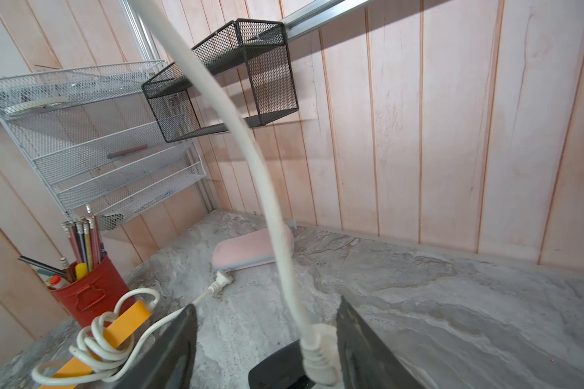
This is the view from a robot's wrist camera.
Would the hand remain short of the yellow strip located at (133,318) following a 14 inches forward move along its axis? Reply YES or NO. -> NO
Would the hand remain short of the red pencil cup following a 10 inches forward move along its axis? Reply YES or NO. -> NO
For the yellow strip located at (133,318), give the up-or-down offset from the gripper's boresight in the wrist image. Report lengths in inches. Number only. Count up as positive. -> -8.9
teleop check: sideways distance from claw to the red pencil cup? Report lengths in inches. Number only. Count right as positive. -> -12.5
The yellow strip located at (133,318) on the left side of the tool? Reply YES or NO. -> YES
